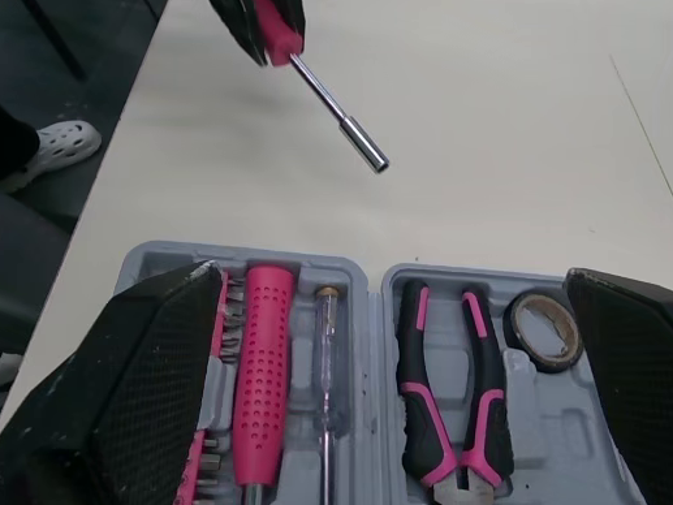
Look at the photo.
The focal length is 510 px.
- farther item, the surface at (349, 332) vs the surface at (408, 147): surface at (408, 147)
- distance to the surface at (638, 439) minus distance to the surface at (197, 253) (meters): -0.180
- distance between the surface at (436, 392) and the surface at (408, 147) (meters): 0.173
